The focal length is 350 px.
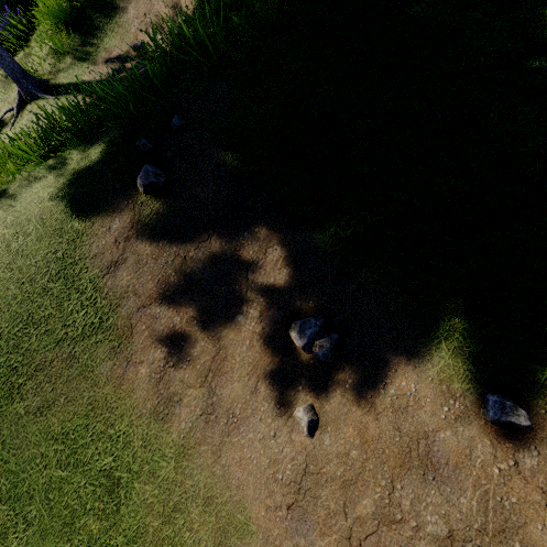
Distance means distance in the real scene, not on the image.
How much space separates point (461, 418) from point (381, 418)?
0.48 metres

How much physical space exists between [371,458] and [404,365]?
63 centimetres

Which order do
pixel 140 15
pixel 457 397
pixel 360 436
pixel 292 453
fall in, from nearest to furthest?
pixel 457 397 → pixel 360 436 → pixel 292 453 → pixel 140 15

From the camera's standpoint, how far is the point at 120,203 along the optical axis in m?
3.86

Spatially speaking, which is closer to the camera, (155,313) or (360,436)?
(360,436)

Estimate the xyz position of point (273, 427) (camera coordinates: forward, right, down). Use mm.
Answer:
(2680, -1, 1152)

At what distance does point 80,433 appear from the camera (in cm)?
327

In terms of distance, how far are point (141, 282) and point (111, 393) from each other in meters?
1.08

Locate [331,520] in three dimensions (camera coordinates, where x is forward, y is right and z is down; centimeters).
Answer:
(224, 36, 153)

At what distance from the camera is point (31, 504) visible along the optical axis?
3.18 meters

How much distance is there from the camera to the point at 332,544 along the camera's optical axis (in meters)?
2.19

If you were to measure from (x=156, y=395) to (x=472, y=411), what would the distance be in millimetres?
2485

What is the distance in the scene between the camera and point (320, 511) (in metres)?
2.29

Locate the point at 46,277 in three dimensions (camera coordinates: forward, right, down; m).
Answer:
(3.82, -2.46, 0.04)

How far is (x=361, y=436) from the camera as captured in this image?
2.36 m

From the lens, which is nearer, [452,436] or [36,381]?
[452,436]

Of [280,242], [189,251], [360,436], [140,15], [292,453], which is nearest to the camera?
[360,436]

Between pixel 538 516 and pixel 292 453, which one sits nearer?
pixel 538 516

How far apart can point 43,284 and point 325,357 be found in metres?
3.13

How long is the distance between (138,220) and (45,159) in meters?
2.13

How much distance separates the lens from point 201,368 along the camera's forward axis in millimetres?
3143

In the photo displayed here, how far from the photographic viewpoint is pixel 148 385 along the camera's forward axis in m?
3.25

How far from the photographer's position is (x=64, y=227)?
13.0 ft
